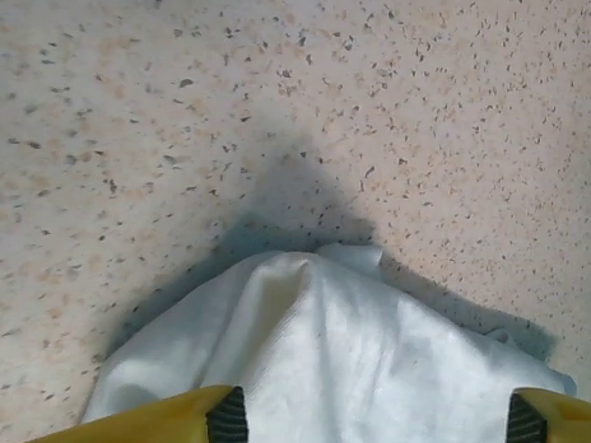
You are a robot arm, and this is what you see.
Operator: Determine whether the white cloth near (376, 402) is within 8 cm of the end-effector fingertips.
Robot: no
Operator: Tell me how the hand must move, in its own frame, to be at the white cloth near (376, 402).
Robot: right: 0.1 cm, down: 10.6 cm, forward: 10.3 cm
